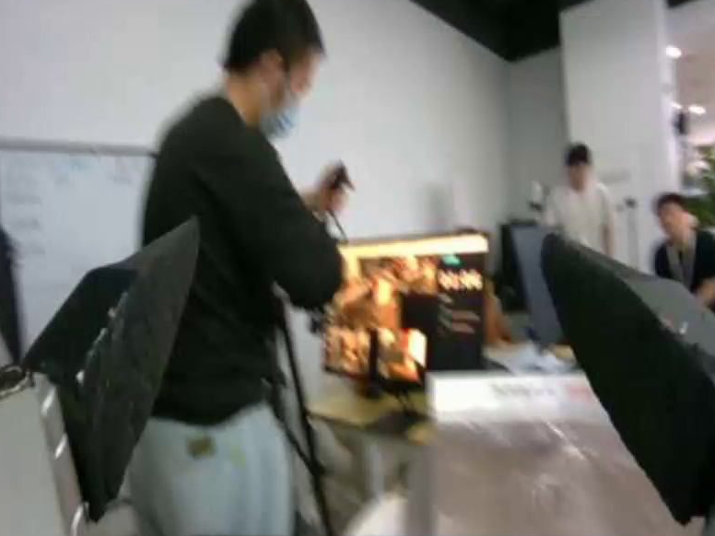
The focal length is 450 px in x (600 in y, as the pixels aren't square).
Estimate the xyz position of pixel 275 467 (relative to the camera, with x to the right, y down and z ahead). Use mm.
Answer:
(-192, 346, 1041)

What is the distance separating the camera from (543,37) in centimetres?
544.0

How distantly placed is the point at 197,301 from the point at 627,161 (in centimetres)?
501.3

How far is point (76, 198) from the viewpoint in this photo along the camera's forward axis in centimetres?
215.2

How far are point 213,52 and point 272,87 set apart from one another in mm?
2021

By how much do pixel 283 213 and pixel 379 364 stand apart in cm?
80.8

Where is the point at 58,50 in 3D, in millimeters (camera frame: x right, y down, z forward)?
(-1559, -851, 2209)

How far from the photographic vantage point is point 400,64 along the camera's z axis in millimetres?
4367

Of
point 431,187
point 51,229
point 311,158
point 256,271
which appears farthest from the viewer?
point 431,187

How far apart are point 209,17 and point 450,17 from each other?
289.0 cm

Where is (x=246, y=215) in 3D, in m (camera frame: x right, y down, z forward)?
(-0.237, -0.084, 0.935)

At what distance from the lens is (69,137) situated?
2.23 m

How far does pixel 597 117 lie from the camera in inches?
193.91

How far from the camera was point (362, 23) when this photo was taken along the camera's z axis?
158.71 inches

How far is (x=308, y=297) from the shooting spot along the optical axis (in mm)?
1004

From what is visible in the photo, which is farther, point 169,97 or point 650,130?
point 650,130

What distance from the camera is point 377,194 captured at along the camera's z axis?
4.03 m

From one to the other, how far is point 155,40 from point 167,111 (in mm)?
333

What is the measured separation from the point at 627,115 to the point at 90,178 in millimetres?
4945

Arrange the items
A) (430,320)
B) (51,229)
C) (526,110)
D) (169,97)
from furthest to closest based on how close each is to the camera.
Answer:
(526,110)
(169,97)
(51,229)
(430,320)

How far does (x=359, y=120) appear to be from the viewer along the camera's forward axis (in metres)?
3.94

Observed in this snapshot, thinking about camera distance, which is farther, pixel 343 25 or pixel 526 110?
pixel 526 110
